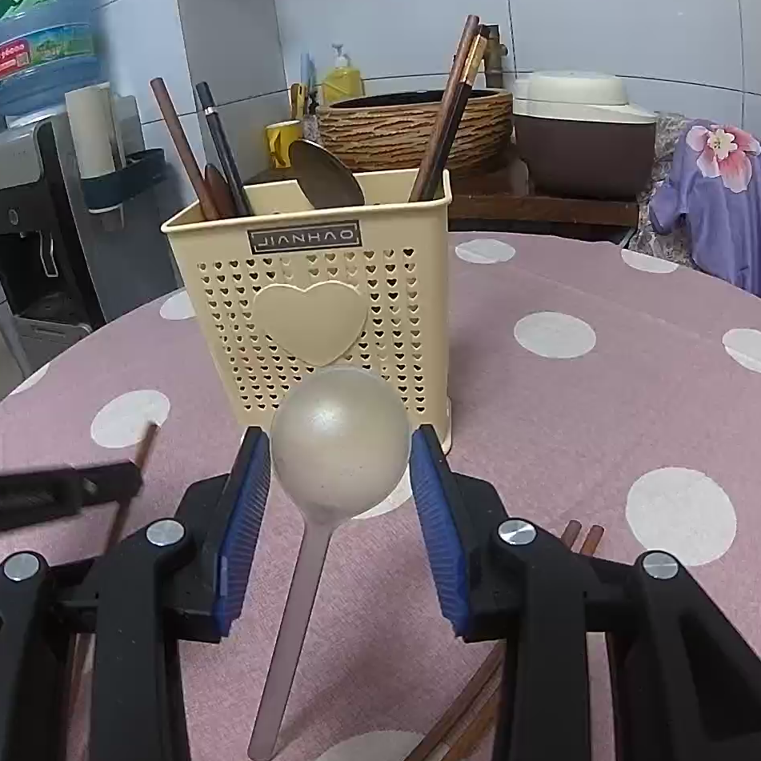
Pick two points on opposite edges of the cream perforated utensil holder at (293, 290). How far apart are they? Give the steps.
Physical span ~ 12.8 cm
Opposite edges: (193, 306), (445, 307)
Span in the image = sqrt((445 - 193)**2 + (307 - 306)**2) = 252 px
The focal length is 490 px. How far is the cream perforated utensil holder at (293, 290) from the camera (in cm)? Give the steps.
Depth = focal length * physical span / span in the image = 490 * 12.8 / 252 = 24.9 cm
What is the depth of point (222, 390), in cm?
36.8
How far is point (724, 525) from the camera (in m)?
0.18
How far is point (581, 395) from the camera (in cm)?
30.0
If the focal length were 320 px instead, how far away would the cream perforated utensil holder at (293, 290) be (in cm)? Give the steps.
Depth = focal length * physical span / span in the image = 320 * 12.8 / 252 = 16.3 cm
